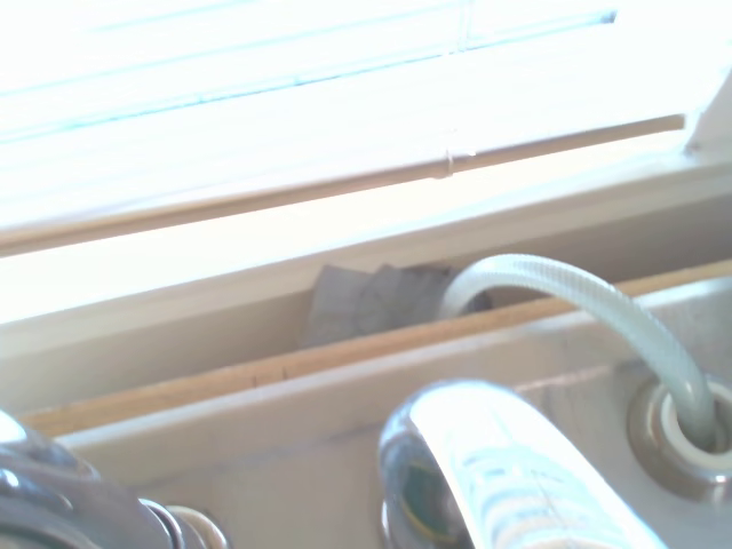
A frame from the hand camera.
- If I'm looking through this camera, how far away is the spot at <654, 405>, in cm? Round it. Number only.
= 29
